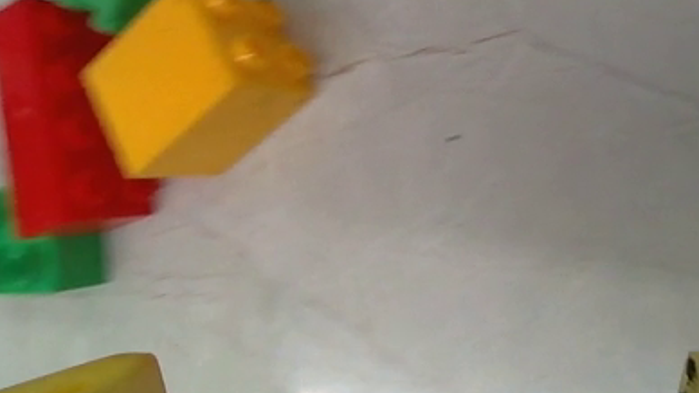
[request] A hand reaching in from which edge of the photo is less likely to knock the yellow brick at <204, 74>, right or left?
[reply] right
[request] For a person standing where the camera is and facing the same way, which hand, left or right, is farther from the yellow brick at <204, 74>?
[reply] right
